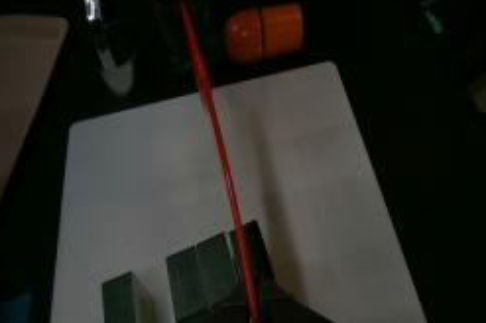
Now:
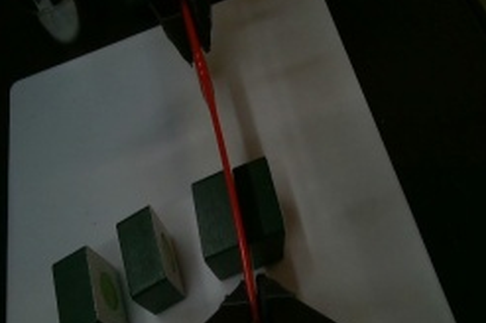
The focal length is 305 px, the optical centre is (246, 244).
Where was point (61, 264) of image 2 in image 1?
[110, 284]
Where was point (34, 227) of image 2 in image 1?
[81, 249]
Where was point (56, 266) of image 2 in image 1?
[105, 285]
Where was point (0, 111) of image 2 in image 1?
[60, 146]
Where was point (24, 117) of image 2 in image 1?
[80, 153]
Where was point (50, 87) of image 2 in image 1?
[104, 131]
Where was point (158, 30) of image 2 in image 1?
[200, 95]
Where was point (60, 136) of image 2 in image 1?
[109, 174]
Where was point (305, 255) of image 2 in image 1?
[317, 303]
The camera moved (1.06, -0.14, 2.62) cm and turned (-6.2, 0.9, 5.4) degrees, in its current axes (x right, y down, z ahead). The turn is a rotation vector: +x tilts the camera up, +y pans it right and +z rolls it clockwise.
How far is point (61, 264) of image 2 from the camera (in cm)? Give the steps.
In image 1: (110, 284)
Lens distortion: small, but non-square pixels can throw off triangulation
Depth by eye: about 14.7 cm
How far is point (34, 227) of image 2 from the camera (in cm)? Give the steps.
In image 1: (81, 249)
Lens distortion: small
Without the rotation = (81, 249) rotated by (6.2, -0.9, -5.4) degrees = (74, 232)
Disparity in x = 74 - 34 = 40 px
Pixels from centre = 74 - 246 = -172 px
Depth = (focal length * move right - pixels from centre * move ahead) / disparity = (305 * 1.06 - (-172) * 2.62) / 40 = (323.3 - (-450.64)) / 40 = 773.94 / 40 = 19.3 cm
